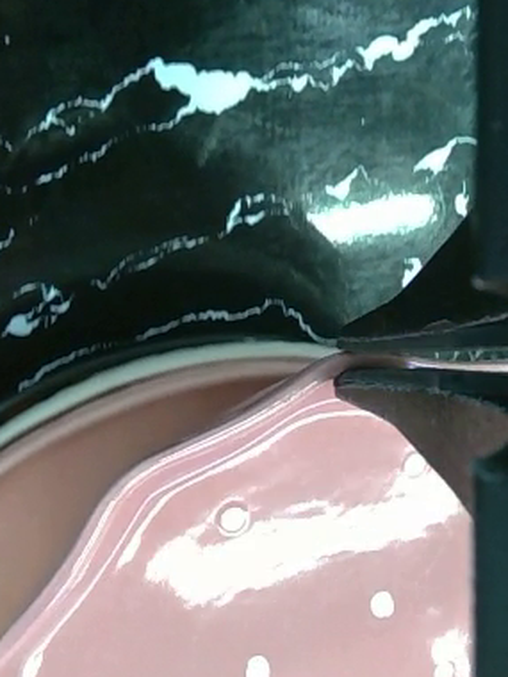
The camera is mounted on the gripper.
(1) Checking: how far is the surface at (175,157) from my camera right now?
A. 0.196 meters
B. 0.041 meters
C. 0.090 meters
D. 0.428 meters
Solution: A
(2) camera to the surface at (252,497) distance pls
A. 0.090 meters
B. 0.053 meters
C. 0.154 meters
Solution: C
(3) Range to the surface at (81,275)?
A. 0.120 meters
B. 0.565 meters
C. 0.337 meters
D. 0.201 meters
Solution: D
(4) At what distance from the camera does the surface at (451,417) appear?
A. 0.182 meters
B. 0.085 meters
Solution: B
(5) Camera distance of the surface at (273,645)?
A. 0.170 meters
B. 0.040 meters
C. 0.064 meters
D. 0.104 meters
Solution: A
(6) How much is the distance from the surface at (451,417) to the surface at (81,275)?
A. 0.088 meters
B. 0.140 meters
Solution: B
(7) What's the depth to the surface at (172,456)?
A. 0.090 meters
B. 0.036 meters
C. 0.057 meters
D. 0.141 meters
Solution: D
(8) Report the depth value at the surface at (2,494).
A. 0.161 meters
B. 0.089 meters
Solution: A
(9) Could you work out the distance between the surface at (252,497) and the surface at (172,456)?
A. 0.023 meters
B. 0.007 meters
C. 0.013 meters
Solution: A
